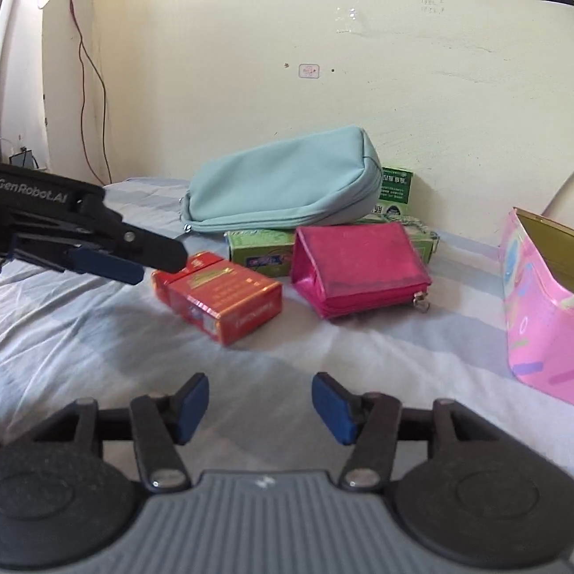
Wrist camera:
Input: The pink zip wallet or the green carton @ (x=265, y=252): which one is nearer the camera?
Output: pink zip wallet
